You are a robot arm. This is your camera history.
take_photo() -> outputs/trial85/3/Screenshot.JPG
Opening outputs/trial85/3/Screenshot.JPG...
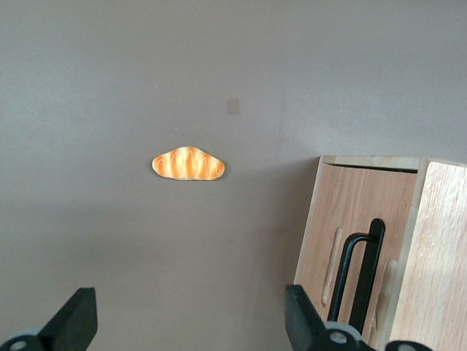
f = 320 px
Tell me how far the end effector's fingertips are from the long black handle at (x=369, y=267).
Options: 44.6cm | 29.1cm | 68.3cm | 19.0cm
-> 29.1cm
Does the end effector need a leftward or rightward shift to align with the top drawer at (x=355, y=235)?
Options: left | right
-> right
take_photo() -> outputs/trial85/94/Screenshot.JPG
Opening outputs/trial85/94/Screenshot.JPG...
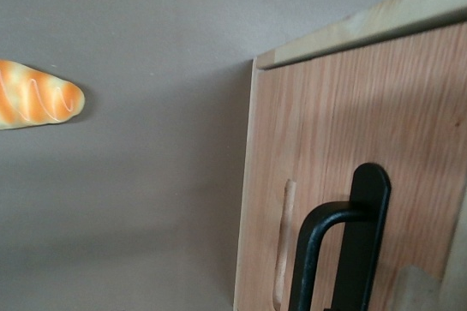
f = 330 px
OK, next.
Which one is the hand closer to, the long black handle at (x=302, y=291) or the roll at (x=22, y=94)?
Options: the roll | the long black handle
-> the long black handle
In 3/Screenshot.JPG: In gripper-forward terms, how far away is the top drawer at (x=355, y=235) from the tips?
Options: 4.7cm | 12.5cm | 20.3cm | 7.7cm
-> 20.3cm
